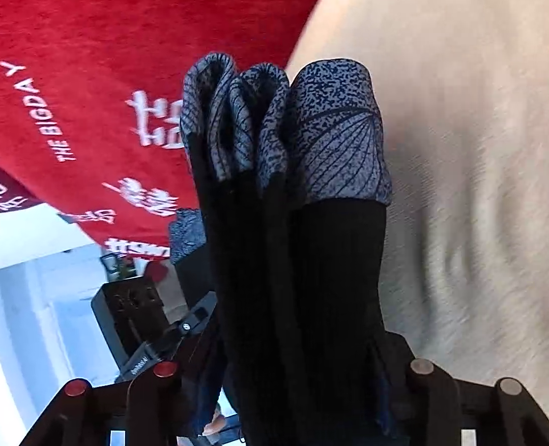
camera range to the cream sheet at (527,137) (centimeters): 8.4
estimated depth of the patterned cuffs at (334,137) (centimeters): 9.0
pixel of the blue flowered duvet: not in frame
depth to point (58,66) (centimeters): 24.9
